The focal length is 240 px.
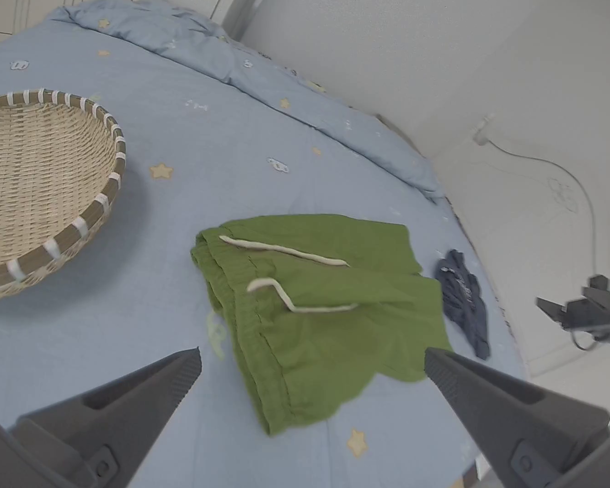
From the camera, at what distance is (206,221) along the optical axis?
30.4 cm

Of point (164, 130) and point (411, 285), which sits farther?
point (411, 285)

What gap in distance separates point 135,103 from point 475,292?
42.20 inches

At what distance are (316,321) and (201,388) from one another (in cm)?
15.1

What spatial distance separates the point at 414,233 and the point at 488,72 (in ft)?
5.48

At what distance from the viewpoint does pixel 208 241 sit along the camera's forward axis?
0.24 metres

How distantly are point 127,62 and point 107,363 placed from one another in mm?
618

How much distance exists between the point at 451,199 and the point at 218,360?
153.4 centimetres

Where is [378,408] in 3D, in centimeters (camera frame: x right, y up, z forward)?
(10.4, -23.7, 29.3)

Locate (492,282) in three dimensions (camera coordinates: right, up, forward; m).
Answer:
(0.939, -0.201, 0.991)

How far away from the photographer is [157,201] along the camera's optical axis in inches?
10.82

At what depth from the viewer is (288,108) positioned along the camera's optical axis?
651 mm

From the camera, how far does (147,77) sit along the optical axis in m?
0.39

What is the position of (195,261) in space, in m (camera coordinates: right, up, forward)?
(-0.126, -0.021, 0.259)

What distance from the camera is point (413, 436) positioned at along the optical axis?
0.29m

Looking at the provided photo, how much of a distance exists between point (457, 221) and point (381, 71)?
1170mm

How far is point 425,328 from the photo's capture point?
1.471 feet

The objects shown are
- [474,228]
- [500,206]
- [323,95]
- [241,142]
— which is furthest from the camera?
[474,228]

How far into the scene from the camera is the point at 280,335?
24.0cm

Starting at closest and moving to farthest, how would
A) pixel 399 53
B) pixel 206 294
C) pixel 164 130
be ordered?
pixel 206 294 → pixel 164 130 → pixel 399 53

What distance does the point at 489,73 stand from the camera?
1205 mm

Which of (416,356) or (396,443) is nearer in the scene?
(396,443)

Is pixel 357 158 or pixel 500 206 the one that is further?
pixel 500 206
